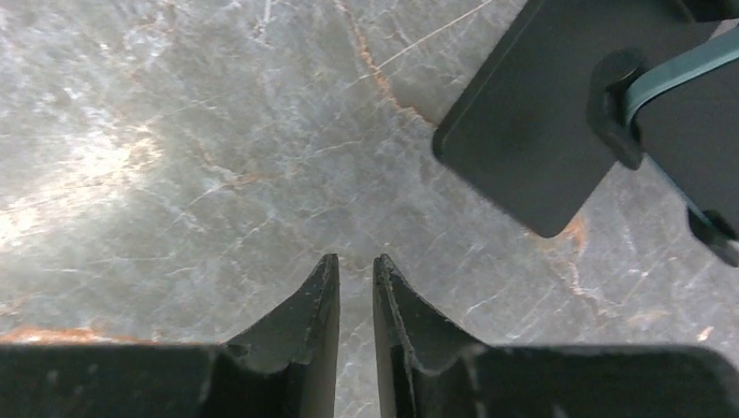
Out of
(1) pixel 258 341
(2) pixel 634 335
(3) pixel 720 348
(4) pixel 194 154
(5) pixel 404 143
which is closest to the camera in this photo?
(1) pixel 258 341

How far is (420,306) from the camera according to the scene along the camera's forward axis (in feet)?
0.323

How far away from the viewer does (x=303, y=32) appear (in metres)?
0.142

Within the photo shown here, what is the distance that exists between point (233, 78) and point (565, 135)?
0.125m

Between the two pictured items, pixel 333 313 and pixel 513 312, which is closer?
pixel 333 313

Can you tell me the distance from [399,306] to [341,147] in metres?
0.074

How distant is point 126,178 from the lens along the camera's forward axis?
13.9 cm

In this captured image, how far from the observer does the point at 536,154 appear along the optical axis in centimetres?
18.0

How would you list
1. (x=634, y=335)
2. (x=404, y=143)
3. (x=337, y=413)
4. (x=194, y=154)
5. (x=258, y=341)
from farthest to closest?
(x=634, y=335) > (x=337, y=413) > (x=404, y=143) > (x=194, y=154) > (x=258, y=341)

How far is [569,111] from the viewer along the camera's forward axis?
0.179 meters

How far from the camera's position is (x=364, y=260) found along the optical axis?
175 mm

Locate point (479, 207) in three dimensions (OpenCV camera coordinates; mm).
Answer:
(43, 0, 183)

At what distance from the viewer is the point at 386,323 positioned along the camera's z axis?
90 millimetres

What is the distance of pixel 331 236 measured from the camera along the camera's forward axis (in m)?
0.167

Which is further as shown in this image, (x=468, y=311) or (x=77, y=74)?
(x=468, y=311)

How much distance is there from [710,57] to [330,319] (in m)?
0.093

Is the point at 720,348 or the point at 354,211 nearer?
the point at 354,211

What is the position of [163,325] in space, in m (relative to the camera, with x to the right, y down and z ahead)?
(-0.071, 0.040, 0.159)

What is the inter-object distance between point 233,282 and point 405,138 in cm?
7.8

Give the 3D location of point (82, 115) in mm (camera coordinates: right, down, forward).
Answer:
(-82, -27, 130)

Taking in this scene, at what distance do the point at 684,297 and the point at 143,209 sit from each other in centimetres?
25.8

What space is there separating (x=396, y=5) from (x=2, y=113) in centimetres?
11.8

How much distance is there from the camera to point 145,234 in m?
0.147
